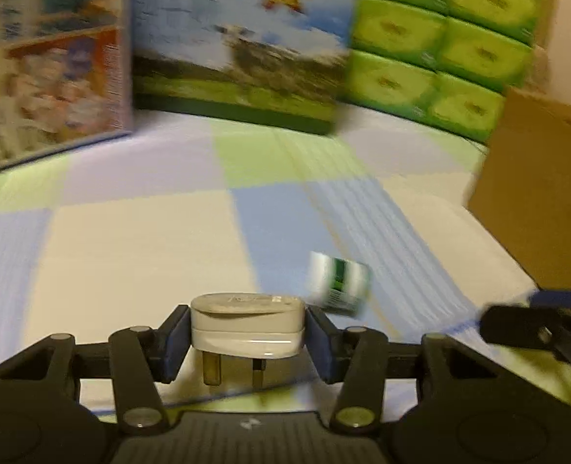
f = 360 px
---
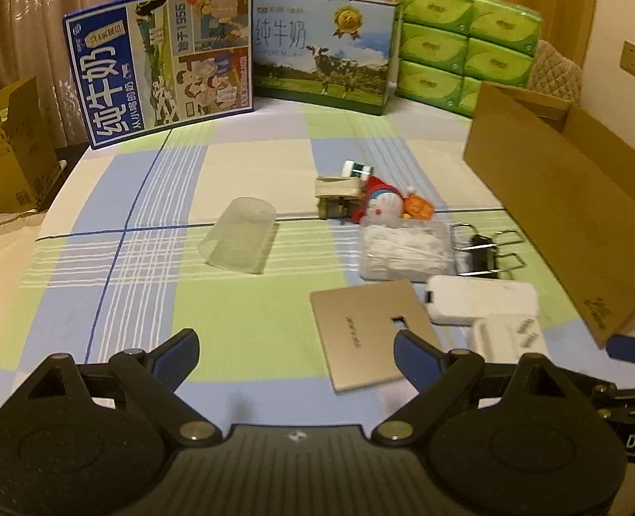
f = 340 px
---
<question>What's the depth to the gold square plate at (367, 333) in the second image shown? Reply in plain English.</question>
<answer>Its depth is about 24.9 cm.</answer>
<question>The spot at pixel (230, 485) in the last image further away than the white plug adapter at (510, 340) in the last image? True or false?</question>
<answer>false</answer>
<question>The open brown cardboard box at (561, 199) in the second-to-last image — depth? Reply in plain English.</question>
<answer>The camera is 22.9 cm from the open brown cardboard box at (561, 199) in the second-to-last image.</answer>
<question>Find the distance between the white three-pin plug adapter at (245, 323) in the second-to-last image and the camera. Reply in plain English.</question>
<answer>The white three-pin plug adapter at (245, 323) in the second-to-last image sits about 13.4 cm away.</answer>
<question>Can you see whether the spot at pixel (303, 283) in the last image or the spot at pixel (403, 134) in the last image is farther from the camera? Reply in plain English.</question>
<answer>The spot at pixel (403, 134) in the last image.</answer>
